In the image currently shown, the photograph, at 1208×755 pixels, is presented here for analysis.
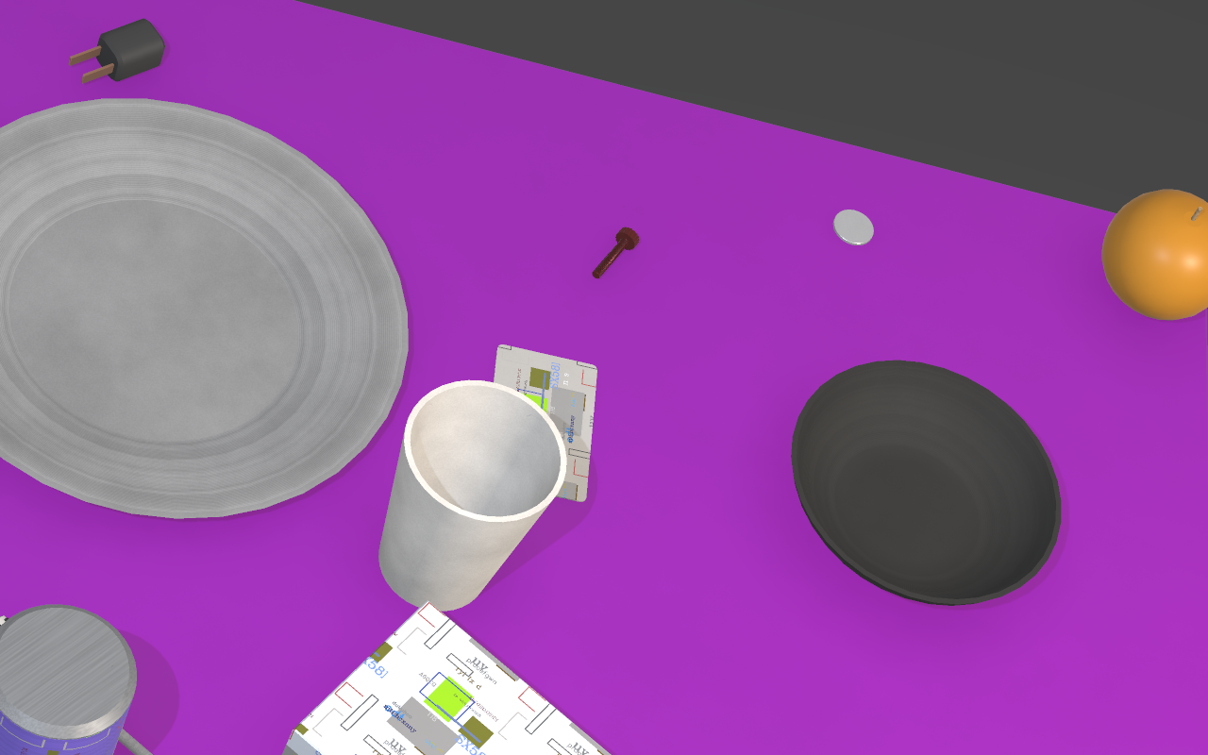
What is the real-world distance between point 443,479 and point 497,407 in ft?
0.201

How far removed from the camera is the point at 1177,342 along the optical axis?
1972mm

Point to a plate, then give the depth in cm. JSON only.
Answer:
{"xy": [186, 310], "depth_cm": 179.1}

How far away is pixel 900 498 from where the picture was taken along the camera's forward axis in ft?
6.076

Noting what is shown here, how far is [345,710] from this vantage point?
1.625 metres

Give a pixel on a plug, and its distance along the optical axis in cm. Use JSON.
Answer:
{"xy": [125, 52], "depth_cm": 185.0}

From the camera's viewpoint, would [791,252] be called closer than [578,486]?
No

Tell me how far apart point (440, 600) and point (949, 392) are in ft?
1.037

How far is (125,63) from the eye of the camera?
185.1 centimetres

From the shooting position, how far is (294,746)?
5.313 ft

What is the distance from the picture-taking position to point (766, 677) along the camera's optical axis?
5.811 ft

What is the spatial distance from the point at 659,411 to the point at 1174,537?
0.945 ft

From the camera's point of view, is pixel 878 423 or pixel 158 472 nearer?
pixel 158 472

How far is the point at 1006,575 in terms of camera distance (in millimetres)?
1824

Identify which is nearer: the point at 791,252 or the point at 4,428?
the point at 4,428

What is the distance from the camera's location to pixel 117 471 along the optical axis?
171.7 centimetres

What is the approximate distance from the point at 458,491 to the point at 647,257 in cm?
21.5

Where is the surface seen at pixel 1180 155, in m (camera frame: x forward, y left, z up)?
(3.044, -0.494, 0.191)

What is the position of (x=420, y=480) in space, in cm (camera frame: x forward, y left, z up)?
(165.2, 8.5, -4.8)
